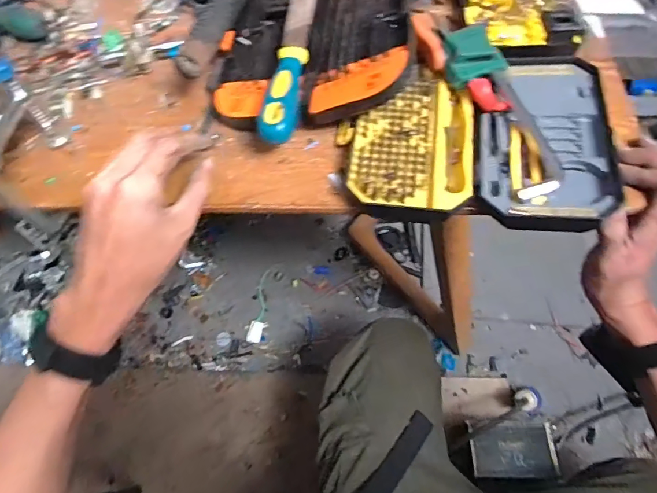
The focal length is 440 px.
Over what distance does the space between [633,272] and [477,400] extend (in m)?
0.64

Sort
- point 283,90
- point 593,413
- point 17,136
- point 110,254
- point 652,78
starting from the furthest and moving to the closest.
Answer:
1. point 652,78
2. point 593,413
3. point 17,136
4. point 283,90
5. point 110,254

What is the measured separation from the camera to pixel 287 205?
395 mm

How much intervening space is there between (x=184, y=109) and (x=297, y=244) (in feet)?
2.41

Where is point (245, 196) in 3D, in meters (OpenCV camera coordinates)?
(-0.076, -0.046, 0.403)

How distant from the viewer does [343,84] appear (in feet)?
1.30

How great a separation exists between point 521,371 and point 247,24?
91.5 cm

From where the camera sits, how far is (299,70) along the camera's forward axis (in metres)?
0.41

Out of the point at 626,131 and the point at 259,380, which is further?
the point at 259,380

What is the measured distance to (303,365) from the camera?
105.2 cm

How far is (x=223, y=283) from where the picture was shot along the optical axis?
117.2cm

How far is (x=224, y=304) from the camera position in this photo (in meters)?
1.15

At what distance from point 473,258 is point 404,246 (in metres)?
0.19

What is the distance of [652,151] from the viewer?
0.38m

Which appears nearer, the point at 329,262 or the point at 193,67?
the point at 193,67

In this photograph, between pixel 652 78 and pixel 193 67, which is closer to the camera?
pixel 193 67

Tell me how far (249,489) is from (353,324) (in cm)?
43.2

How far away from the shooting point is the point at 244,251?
1.20m

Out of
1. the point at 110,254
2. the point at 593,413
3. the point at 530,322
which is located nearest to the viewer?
the point at 110,254

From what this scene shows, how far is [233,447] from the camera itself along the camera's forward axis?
36.64 inches

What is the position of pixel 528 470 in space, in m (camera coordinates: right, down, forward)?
(0.362, 0.405, 0.791)

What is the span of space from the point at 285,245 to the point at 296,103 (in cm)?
80.9

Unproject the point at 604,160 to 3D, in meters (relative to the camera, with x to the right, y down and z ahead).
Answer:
(0.228, -0.071, 0.362)
